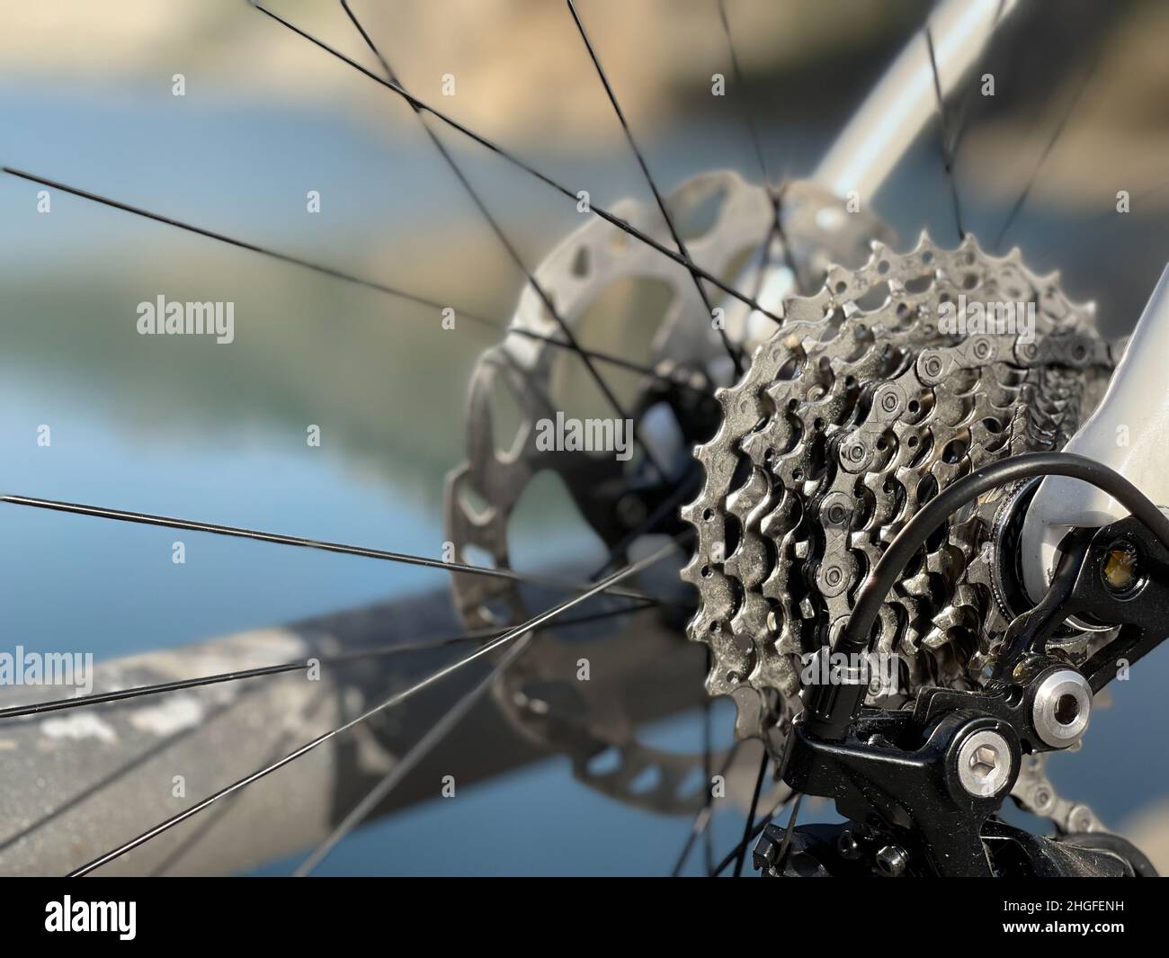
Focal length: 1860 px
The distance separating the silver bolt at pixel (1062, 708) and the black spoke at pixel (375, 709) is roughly 14 centimetres.
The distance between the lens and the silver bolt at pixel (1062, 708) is 37 centimetres.
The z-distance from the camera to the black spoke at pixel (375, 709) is 39 centimetres.
